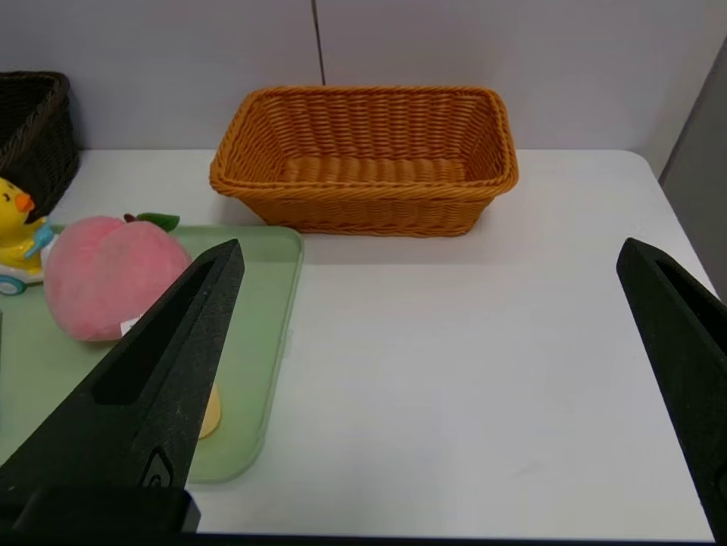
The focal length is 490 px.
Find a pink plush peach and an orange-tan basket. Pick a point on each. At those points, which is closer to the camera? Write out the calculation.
Pink plush peach: at (118, 260), depth ≈ 39.4 cm
Orange-tan basket: at (347, 160), depth ≈ 60.7 cm
Compare the depths: 39.4 < 60.7
Closer: pink plush peach
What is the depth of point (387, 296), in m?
0.471
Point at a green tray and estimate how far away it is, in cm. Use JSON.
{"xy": [47, 361], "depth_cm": 43.0}
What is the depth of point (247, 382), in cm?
41.0
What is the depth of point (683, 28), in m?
0.511
